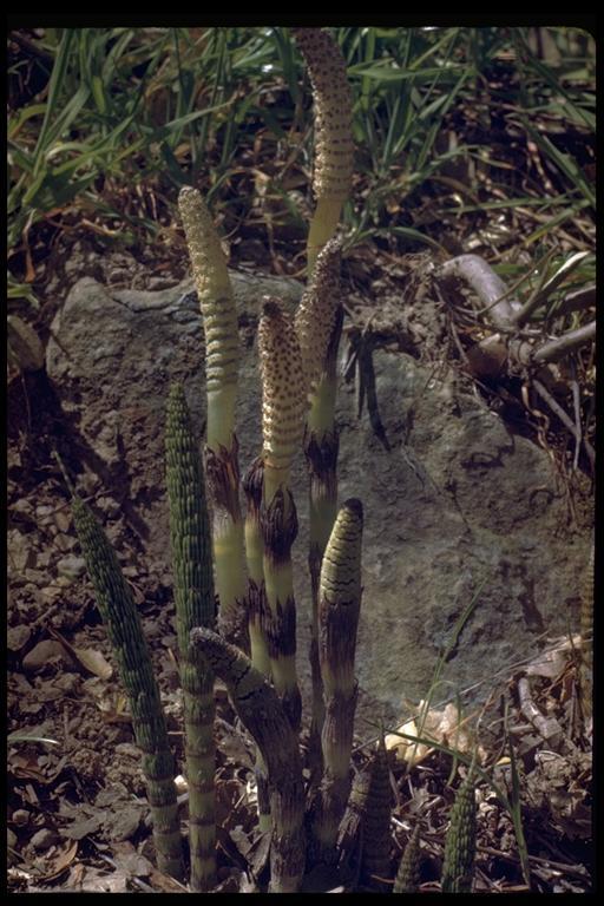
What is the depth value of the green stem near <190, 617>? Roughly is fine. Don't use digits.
Ninety-nine centimetres.
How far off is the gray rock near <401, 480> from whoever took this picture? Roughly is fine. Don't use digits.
One hundred twenty-nine centimetres.
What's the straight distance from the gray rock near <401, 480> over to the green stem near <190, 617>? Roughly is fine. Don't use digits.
Thirty-four centimetres.
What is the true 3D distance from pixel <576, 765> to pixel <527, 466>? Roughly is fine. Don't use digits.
Twenty-six centimetres.
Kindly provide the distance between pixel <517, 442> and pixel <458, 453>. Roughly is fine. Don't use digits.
Five centimetres.
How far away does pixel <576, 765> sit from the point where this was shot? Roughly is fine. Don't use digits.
One hundred fourteen centimetres.
